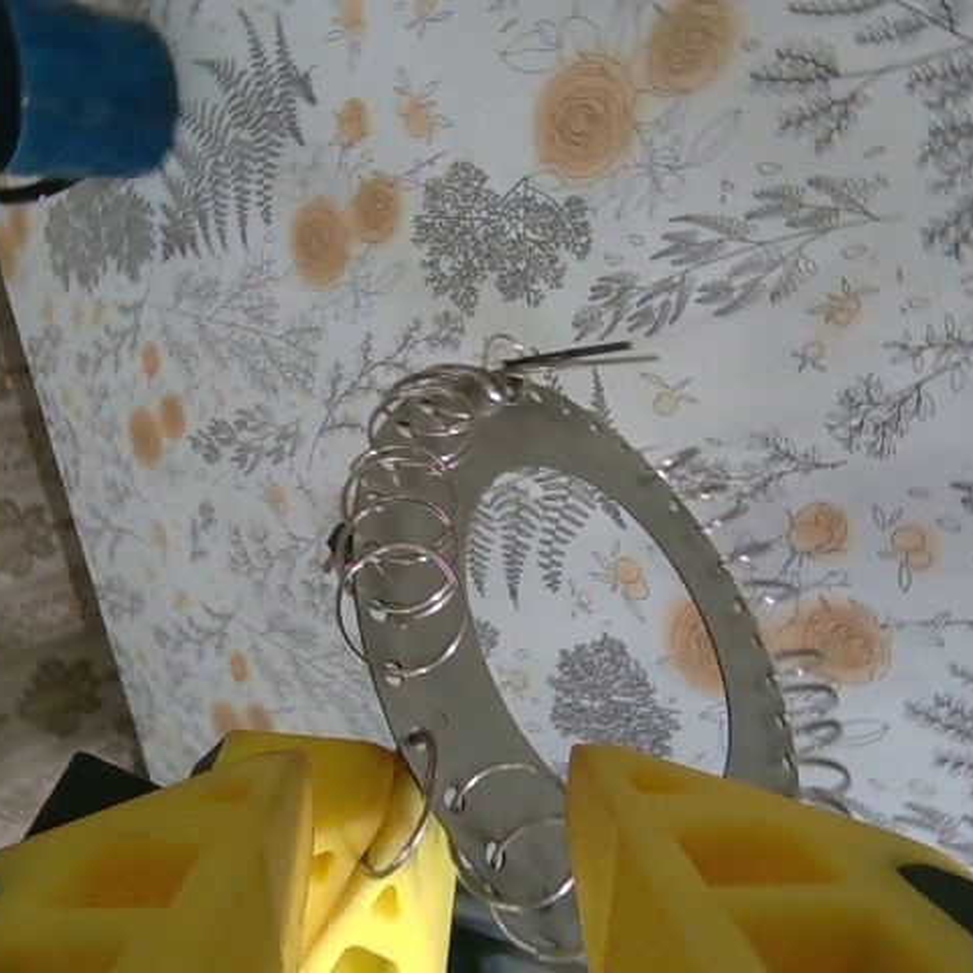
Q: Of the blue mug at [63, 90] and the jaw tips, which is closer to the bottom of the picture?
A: the jaw tips
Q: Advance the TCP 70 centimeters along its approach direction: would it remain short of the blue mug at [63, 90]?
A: no
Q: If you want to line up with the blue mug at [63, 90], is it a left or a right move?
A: left
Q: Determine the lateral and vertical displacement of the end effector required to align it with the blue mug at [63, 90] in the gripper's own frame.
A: left: 17.4 centimeters, up: 8.5 centimeters
